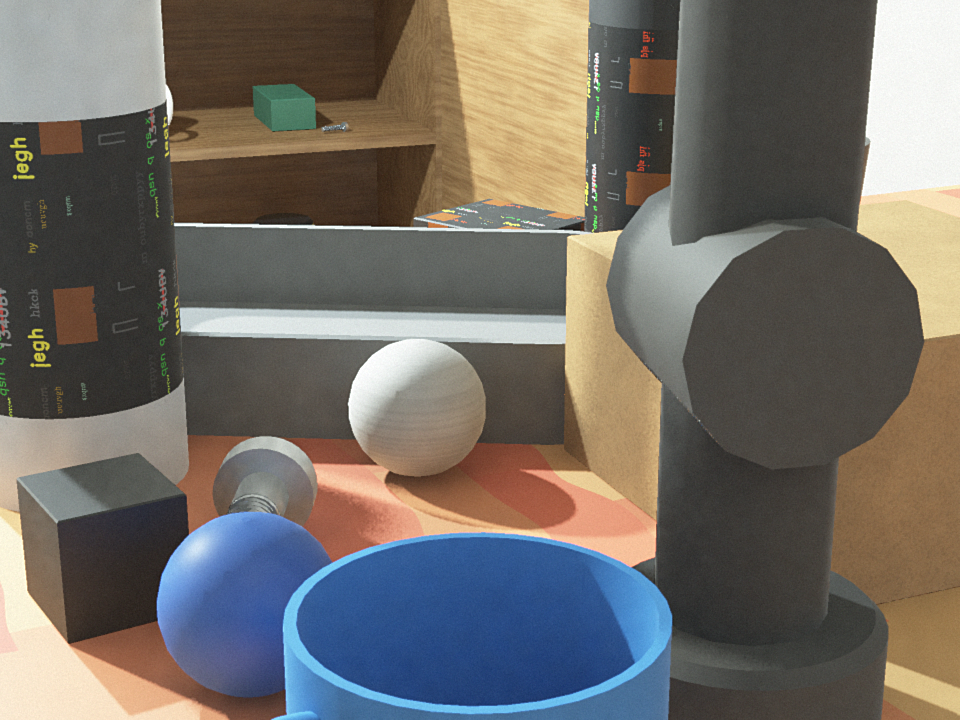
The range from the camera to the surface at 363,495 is 656 millimetres.
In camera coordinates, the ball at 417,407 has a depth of 642 millimetres.
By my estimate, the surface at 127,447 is 639 millimetres from the camera.
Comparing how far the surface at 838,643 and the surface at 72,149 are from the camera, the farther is the surface at 72,149.
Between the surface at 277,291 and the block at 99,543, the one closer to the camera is the block at 99,543.
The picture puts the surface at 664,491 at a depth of 469 millimetres.
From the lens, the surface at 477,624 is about 434 millimetres away.
